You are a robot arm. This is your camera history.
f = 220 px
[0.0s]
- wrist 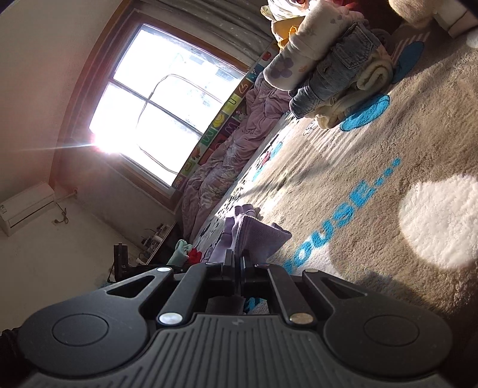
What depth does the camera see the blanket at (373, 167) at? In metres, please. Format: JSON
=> {"answer_m": 0.19}
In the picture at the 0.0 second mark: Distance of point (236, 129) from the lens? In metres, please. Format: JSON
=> {"answer_m": 1.80}
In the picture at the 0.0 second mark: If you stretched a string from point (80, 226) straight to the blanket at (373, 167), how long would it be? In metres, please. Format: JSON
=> {"answer_m": 2.80}
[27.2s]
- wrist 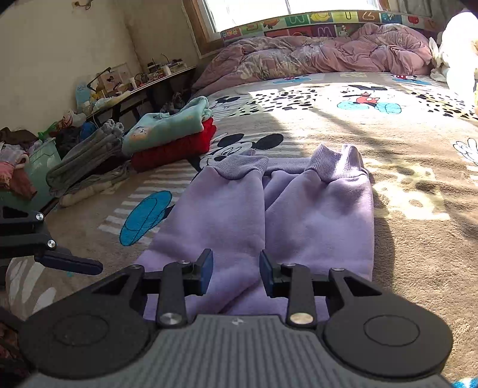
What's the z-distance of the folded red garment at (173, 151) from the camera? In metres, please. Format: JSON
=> {"answer_m": 0.47}
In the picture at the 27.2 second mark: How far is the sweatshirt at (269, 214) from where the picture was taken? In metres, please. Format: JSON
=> {"answer_m": 0.22}
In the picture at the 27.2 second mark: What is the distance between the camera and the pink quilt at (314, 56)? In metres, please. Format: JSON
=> {"answer_m": 1.02}
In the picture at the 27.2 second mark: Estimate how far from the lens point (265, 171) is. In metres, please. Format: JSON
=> {"answer_m": 0.31}
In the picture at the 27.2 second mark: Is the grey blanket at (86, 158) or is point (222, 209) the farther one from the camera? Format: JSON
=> {"answer": "grey blanket at (86, 158)"}
